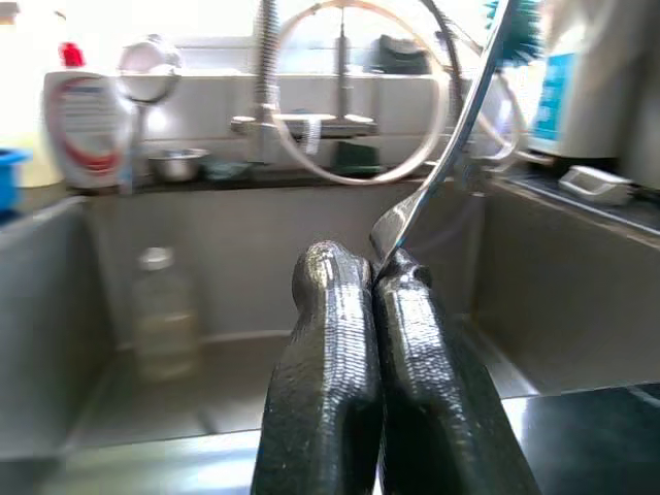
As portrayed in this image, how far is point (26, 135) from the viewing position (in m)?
0.473

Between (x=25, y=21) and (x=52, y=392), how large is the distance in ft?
1.288

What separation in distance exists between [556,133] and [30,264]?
1.941 feet

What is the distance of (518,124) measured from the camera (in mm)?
475

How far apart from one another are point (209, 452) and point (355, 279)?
0.286 feet

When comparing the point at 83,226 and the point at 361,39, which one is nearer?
the point at 83,226

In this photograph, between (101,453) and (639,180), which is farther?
(639,180)

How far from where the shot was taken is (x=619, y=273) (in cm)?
36.8

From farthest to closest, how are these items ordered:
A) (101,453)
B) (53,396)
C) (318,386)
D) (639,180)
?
(639,180) > (53,396) > (101,453) > (318,386)

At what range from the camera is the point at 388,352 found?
0.215 feet

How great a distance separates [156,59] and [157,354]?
1.160 ft

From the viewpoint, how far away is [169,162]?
19.73 inches

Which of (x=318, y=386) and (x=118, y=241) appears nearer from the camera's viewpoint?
(x=318, y=386)

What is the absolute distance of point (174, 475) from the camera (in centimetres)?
12.0

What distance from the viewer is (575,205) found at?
423mm

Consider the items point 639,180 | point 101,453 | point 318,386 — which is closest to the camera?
point 318,386

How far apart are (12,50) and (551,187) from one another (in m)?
0.618

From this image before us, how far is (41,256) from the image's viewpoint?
39.1 cm

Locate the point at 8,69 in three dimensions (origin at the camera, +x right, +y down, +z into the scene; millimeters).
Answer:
(-355, -191, 455)

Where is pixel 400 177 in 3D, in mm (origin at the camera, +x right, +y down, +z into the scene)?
(87, -87, 546)

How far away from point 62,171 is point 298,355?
0.525 metres

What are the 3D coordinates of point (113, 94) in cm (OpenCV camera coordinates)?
(-25.0, -17.1, 47.3)

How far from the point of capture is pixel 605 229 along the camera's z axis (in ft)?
1.249
